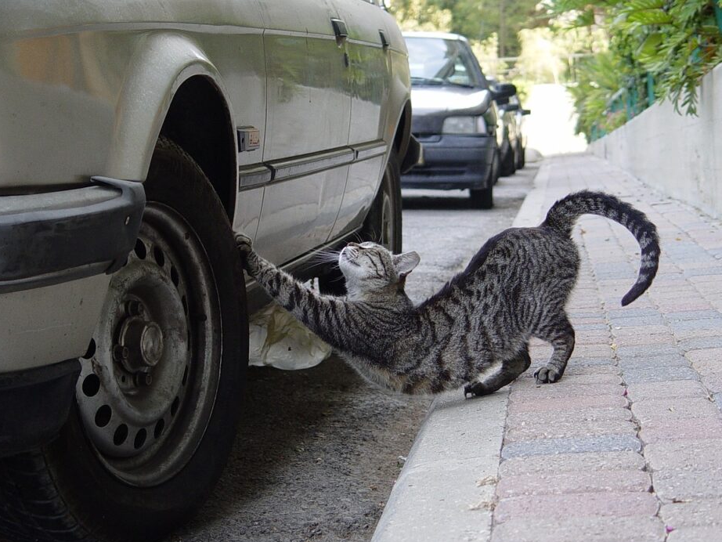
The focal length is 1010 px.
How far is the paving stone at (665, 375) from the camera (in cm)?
393.9
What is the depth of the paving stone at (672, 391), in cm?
369.5
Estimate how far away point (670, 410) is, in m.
3.418
